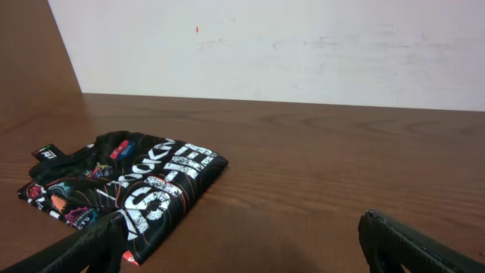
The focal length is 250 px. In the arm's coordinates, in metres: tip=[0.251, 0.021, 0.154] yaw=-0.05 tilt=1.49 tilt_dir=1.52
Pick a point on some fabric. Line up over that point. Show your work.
Fabric: at (140, 174)
Where the gripper would land: below the picture
Gap right in the picture ≈ -0.135 m
Gap up in the picture ≈ 0.190 m
Picture right, in the arm's axes = (cos(yaw), sin(yaw)) = (cos(-0.05), sin(-0.05)) = (0.999, -0.050)
Picture up, in the arm's axes = (-sin(yaw), cos(yaw)) = (0.050, 0.999)
Move = gap right * picture right + gap up * picture up = -0.135 * (0.999, -0.050) + 0.190 * (0.050, 0.999) = (-0.125, 0.197) m
New position = tip + move = (0.251, 0.021) + (-0.125, 0.197) = (0.126, 0.218) m
Distance to move = sqrt((-0.125)^2 + 0.197^2) = 0.233 m
Lined up already (within 0.02 m)? 0.233 >= 0.02, so no
